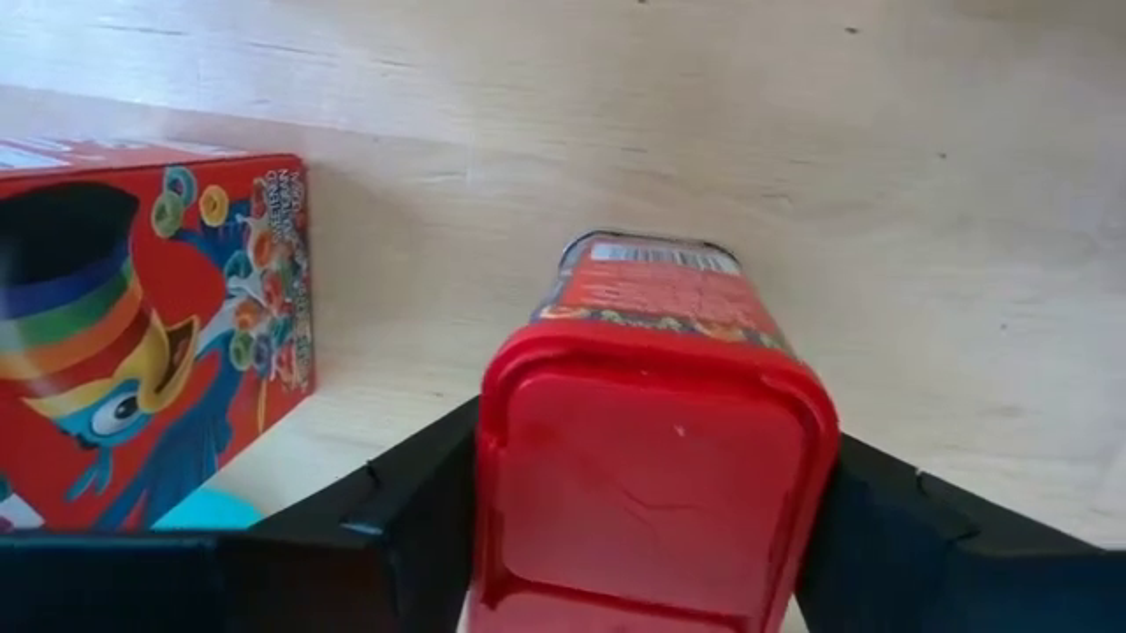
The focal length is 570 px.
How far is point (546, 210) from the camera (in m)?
0.147
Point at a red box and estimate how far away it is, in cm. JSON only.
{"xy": [159, 326], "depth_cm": 11.0}
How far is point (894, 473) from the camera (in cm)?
7.3
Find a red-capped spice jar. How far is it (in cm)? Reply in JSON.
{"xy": [658, 429], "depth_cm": 7.4}
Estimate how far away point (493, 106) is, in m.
0.140
